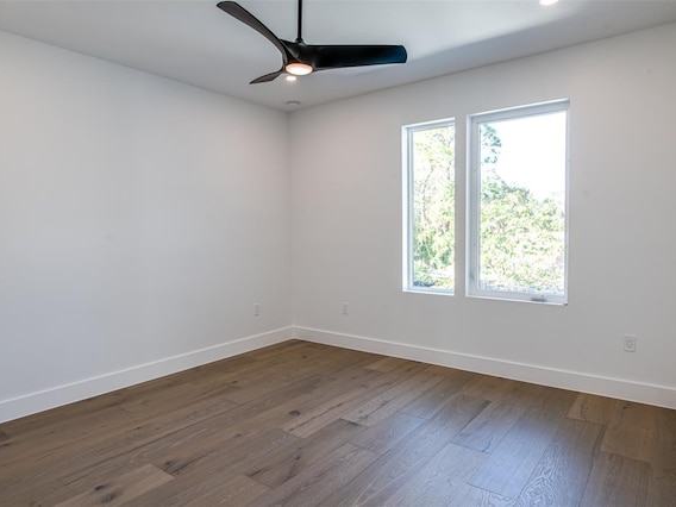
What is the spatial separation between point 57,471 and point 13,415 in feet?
3.14

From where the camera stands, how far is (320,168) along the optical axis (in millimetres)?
4817

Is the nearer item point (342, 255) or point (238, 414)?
point (238, 414)

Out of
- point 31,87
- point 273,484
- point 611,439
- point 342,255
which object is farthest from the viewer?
point 342,255

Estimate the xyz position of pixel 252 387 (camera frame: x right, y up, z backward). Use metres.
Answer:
(-0.68, -1.07, -3.57)

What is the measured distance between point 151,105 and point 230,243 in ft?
4.69

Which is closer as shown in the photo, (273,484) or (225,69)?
(273,484)

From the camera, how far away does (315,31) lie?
9.71 ft

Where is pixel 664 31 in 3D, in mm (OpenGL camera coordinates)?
(2168, 1473, -2961)

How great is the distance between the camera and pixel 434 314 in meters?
4.09

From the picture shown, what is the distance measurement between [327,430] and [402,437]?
466 mm

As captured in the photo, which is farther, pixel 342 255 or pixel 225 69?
pixel 342 255

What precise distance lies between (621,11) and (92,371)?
4410mm

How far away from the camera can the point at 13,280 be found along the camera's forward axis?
3.02m

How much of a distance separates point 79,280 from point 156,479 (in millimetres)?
1750

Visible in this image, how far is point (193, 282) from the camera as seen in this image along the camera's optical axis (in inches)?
163

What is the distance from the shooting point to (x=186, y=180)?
13.3ft

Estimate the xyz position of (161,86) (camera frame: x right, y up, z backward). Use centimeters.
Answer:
(-152, 143, -384)

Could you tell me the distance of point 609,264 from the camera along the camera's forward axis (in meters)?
3.20

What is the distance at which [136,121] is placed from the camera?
367cm

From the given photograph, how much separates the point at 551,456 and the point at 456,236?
195 centimetres

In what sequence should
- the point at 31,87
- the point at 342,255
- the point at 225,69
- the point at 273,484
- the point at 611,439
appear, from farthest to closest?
the point at 342,255, the point at 225,69, the point at 31,87, the point at 611,439, the point at 273,484

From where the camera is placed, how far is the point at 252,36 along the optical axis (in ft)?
9.98
